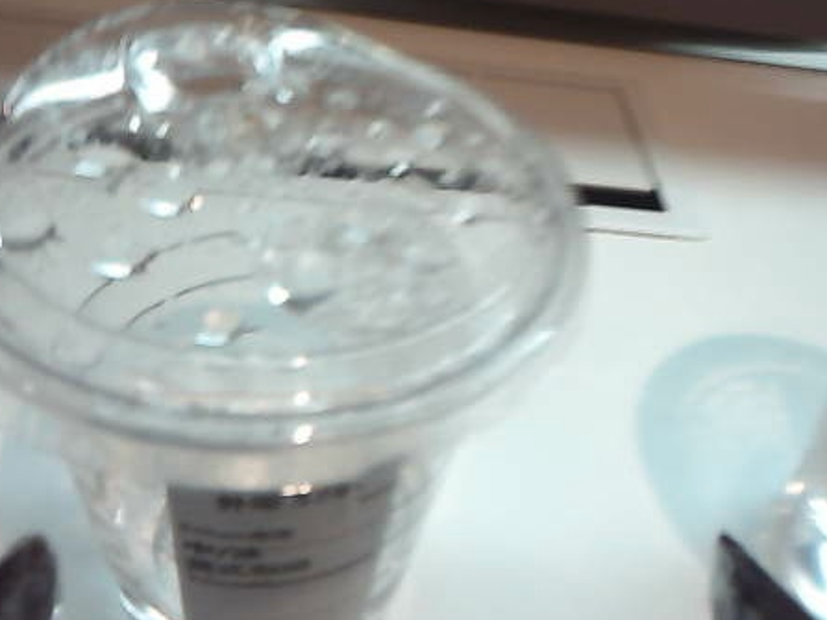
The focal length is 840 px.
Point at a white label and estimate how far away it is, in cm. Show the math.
Pixel: (280, 561)
Opposite edges: (181, 580), (374, 563)
Apparent span = √((374 - 181)² + (580 - 563)²) = 194 px
True span ≈ 3.2 cm
Distance = focal length × true span / apparent span = 840 × 3.2 / 194 = 13.9 cm
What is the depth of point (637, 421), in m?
0.246
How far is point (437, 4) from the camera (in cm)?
42.6
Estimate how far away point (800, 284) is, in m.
0.311
